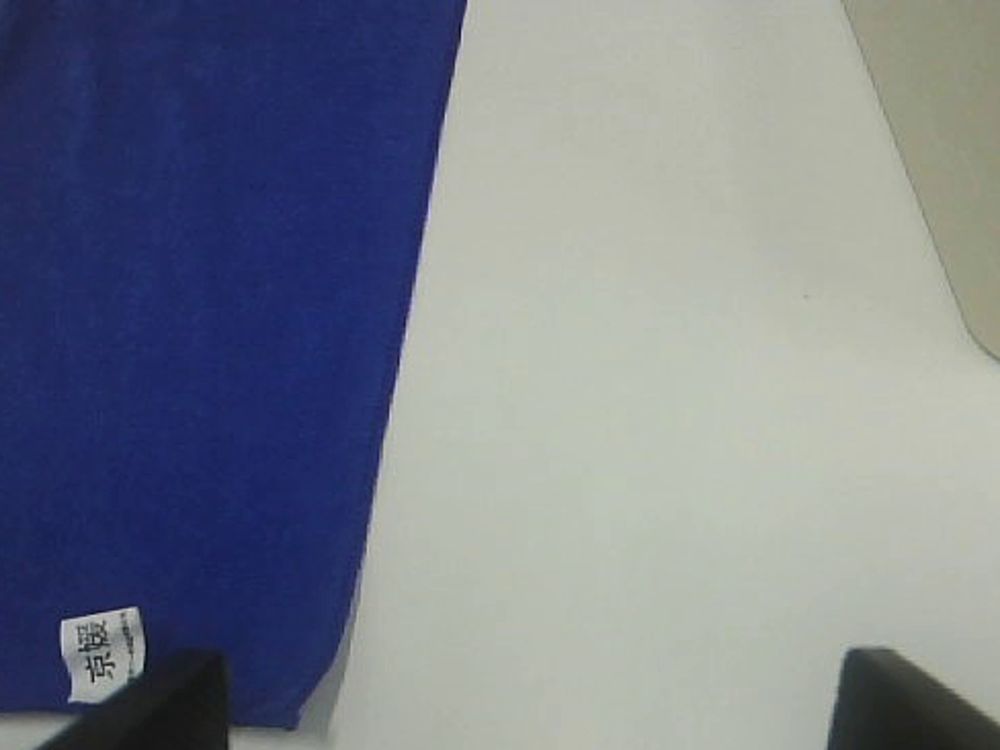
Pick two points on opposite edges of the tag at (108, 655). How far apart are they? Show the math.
Real span ≈ 2.7 cm
Endpoints: (64, 663), (147, 649)
Span in the image = √((147 − 64)² + (663 − 649)²) = 84 px
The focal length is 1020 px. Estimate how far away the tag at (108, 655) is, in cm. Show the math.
Distance from the camera = focal length × real span / span in the image = 1020 × 2.7 / 84 = 32.8 cm
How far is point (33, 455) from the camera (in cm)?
39.4
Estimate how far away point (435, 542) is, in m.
0.378
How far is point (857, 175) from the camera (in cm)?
49.0
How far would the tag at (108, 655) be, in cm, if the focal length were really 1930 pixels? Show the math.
Distance from the camera = focal length × real span / span in the image = 1930 × 2.7 / 84 = 62.0 cm
